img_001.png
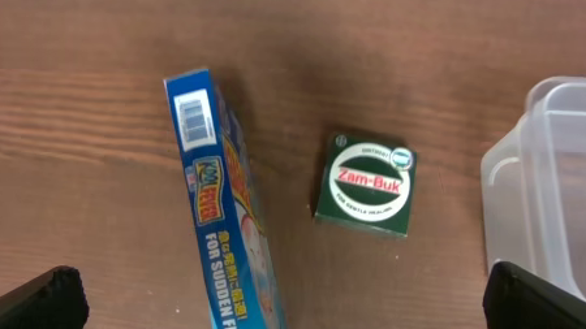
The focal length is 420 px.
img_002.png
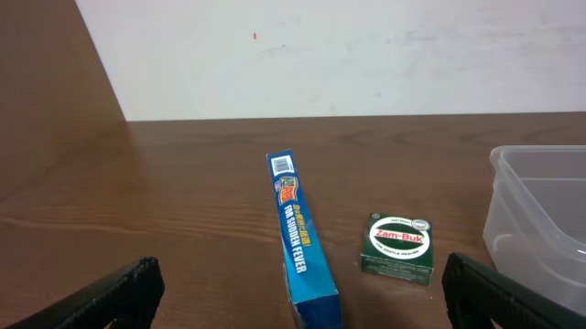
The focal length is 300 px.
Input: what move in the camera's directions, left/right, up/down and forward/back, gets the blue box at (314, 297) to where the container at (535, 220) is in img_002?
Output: 15.0 cm right, 3.2 cm up, 4.1 cm forward
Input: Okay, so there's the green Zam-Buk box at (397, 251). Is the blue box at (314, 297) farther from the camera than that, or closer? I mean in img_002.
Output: closer
